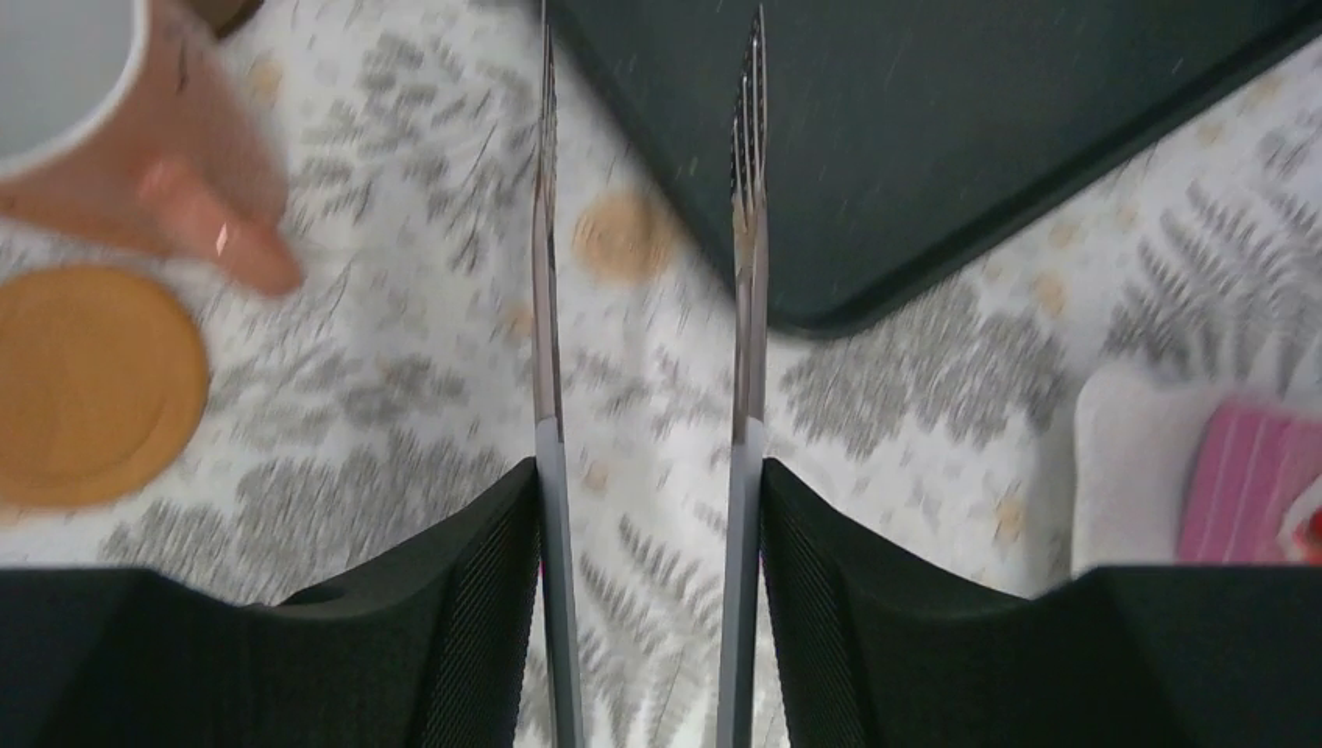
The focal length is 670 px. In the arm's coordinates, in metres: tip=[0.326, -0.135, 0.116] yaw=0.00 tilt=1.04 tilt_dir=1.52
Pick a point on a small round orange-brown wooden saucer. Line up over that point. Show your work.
Small round orange-brown wooden saucer: pixel (103, 351)
Spot straight below the gripper: (632, 475)
Offset right in the picture ≈ -0.193 m
Offset up in the picture ≈ 0.044 m
Picture right, in the arm's axes = (cos(yaw), sin(yaw)) = (cos(0.00), sin(0.00)) = (1.000, 0.000)
Picture up, in the arm's axes = (-sin(yaw), cos(yaw)) = (0.000, 1.000)
Move = offset right × picture right + offset up × picture up = -0.193 × (1.000, 0.000) + 0.044 × (0.000, 1.000) = (-0.193, 0.044) m
Goal = tip + move = (0.326, -0.135) + (-0.193, 0.044) = (0.133, -0.091) m
Length of the move = √((-0.193)² + 0.044²) = 0.198 m
Lined up before moving (within 0.02 m)? 0.198 ≥ 0.02, so no
